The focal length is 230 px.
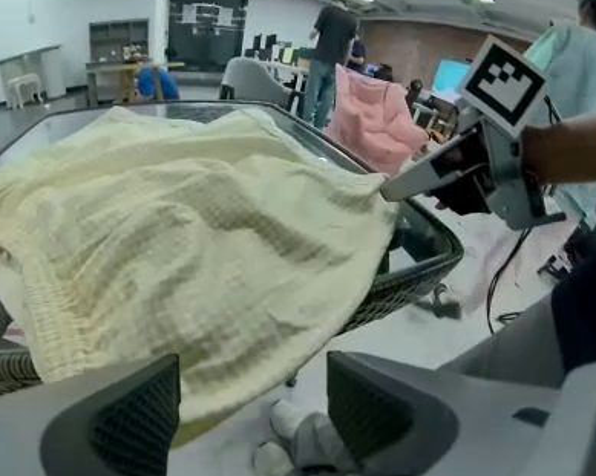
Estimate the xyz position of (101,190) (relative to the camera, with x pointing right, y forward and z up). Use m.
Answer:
(-0.162, 0.150, 0.043)

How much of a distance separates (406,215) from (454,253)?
0.078 meters

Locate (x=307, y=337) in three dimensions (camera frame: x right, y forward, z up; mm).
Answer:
(7, 127, -57)

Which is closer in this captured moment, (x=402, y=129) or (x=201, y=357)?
(x=201, y=357)

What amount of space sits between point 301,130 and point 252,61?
4.011 feet

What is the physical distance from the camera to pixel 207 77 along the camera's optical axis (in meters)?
4.699

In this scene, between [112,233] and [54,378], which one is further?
[112,233]

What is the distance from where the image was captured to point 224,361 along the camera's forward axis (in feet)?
0.336

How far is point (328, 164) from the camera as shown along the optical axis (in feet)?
1.079

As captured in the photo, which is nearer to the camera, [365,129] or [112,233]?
[112,233]

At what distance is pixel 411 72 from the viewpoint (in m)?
4.227

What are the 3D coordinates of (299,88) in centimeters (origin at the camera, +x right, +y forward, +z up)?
(8.9, 296.6, 209.2)

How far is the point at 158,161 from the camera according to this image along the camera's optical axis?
0.215 meters

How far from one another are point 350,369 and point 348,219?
171 millimetres

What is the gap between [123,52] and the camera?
2.208 metres

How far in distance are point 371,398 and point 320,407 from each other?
2.558ft

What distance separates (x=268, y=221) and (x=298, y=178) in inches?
4.03

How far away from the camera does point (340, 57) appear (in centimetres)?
228.9

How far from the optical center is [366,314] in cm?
18.8

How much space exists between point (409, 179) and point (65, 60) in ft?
14.209

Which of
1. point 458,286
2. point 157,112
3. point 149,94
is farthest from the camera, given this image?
point 149,94

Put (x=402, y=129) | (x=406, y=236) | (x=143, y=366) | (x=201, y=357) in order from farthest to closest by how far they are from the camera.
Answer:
(x=402, y=129) → (x=406, y=236) → (x=201, y=357) → (x=143, y=366)

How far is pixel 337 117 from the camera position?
65.17 inches
